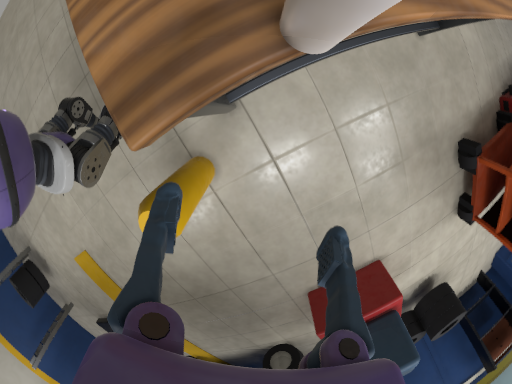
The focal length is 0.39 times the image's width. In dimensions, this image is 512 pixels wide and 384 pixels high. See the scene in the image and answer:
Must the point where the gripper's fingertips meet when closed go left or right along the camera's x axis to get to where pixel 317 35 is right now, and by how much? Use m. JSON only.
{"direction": "right", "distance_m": 0.055}

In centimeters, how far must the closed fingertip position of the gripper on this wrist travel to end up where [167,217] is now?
6.1

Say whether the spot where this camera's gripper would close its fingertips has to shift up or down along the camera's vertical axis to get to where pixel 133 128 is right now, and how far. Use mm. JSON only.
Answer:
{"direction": "up", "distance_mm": 106}

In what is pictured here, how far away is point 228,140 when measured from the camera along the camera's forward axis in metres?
1.06

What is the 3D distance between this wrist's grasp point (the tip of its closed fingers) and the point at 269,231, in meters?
1.19

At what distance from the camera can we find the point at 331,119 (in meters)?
1.01

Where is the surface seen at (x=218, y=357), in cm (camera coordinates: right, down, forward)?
(-56.8, 250.5, 226.2)

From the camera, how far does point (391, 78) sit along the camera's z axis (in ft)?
2.89

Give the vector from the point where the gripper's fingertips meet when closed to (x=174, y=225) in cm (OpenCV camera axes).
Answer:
(-3.9, -0.5, -4.3)

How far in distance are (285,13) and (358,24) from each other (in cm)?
7.5

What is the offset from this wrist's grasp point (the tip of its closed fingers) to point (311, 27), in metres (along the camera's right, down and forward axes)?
(0.047, -0.158, -0.012)

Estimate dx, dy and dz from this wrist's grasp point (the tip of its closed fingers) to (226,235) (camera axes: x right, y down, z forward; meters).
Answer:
(-0.197, 0.271, 1.176)

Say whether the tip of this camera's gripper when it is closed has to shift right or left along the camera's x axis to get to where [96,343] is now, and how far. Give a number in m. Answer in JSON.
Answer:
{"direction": "left", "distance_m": 0.033}

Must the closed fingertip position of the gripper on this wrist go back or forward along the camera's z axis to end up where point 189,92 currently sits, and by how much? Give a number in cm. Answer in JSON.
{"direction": "forward", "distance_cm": 7.4}

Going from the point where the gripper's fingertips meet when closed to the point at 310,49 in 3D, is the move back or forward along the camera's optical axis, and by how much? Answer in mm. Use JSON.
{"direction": "forward", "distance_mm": 39}

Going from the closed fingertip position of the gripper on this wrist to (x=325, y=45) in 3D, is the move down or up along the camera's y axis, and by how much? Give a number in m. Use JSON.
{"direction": "up", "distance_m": 0.168}

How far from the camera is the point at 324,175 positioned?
1.14 metres

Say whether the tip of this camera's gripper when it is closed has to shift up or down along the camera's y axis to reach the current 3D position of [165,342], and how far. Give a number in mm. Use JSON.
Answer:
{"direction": "down", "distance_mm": 20}

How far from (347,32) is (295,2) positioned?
0.163 feet

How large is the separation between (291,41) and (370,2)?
128mm
